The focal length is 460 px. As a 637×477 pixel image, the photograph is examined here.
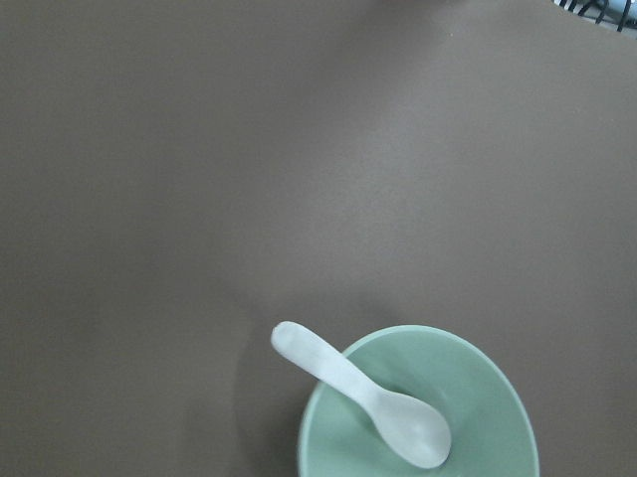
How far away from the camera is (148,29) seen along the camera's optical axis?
1.087ft

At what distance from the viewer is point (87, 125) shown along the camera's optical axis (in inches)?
11.57

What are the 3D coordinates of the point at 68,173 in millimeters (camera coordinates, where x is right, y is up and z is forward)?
(-152, 41, 280)

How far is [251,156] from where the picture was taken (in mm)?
323

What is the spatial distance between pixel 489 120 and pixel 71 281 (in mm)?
350

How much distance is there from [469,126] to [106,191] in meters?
0.292

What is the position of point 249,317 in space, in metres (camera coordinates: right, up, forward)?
(-0.043, -0.047, 0.286)

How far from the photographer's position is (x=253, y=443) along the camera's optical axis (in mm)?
263

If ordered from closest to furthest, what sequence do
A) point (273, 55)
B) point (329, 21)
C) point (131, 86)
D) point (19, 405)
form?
point (19, 405) < point (131, 86) < point (273, 55) < point (329, 21)

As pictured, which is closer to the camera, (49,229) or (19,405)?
(19,405)

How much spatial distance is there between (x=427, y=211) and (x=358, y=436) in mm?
171

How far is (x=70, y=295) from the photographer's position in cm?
25.9

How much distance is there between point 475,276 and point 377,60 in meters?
0.197

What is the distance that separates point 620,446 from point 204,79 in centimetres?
40.6

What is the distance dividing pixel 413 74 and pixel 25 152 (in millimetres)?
299

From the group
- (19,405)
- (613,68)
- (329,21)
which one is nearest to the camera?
(19,405)

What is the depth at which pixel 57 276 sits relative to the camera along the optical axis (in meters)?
0.260

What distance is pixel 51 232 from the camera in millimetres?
267

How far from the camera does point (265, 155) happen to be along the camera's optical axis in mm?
327

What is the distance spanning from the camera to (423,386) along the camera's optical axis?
286 millimetres

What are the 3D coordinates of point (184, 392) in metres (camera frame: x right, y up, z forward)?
(-0.076, -0.085, 0.261)

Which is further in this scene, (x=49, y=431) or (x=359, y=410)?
(x=359, y=410)

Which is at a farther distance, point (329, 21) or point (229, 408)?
point (329, 21)
